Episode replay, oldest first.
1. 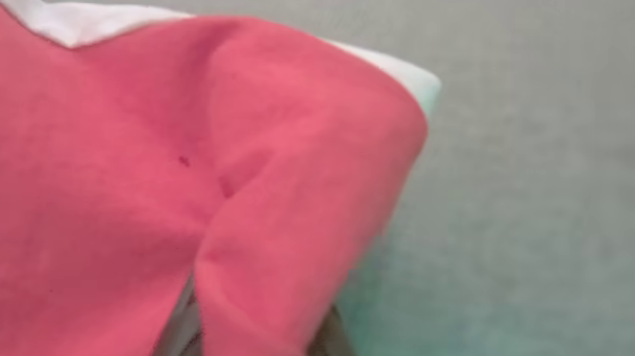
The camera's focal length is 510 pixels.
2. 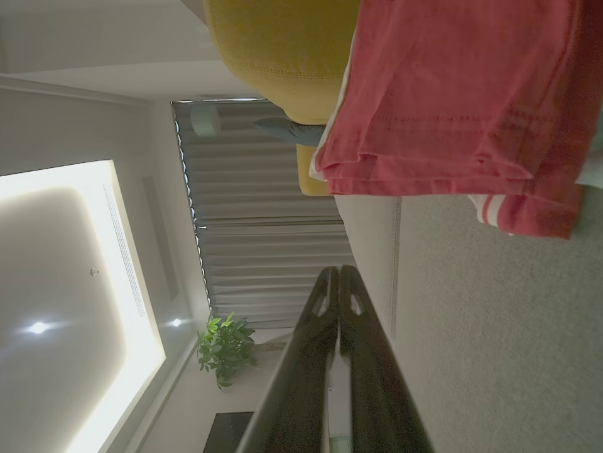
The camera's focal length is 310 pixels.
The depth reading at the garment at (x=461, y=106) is twelve centimetres.
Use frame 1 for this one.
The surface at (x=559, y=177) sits sixteen centimetres from the camera.
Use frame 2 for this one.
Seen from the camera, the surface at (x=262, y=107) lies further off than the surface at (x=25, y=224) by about one hundred forty-three centimetres.
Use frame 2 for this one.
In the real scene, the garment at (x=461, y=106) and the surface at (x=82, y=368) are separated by three hundred thirty-six centimetres, point to point.
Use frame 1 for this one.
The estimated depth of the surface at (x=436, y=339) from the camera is thirteen centimetres.
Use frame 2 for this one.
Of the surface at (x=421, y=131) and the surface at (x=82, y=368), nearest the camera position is the surface at (x=421, y=131).
